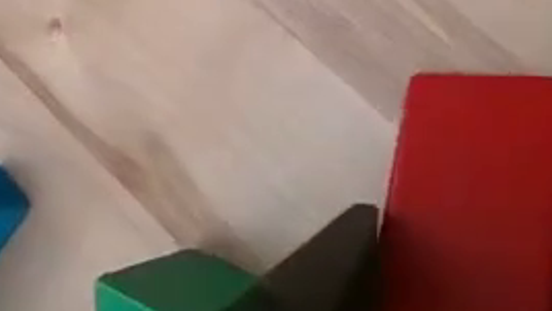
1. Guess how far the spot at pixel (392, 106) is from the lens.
0.102 m
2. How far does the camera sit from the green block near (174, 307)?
0.101 m
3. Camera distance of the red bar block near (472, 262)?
0.086 m
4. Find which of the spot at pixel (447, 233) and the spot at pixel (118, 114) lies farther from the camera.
the spot at pixel (118, 114)
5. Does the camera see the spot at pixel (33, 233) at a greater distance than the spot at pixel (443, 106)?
yes
